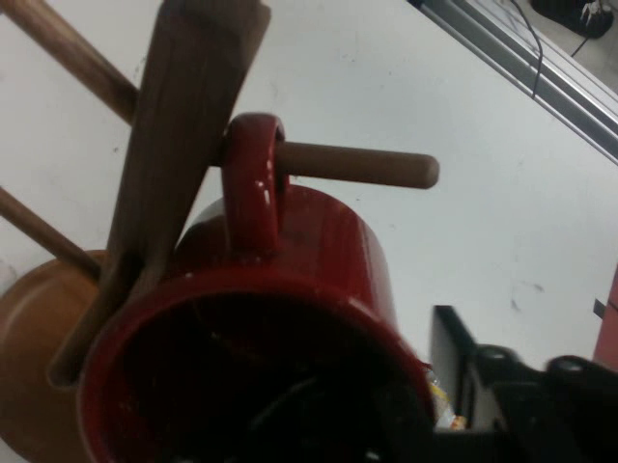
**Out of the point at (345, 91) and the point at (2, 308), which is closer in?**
The point at (2, 308)

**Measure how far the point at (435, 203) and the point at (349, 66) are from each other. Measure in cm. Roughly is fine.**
16 cm

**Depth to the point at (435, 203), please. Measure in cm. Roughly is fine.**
54 cm

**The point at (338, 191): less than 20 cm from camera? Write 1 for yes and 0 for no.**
0

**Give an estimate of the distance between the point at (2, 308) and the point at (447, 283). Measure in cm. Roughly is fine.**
34 cm

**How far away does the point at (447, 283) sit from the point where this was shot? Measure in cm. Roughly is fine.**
51 cm

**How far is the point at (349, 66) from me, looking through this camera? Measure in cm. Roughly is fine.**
57 cm

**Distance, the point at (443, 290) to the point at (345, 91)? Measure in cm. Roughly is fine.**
21 cm

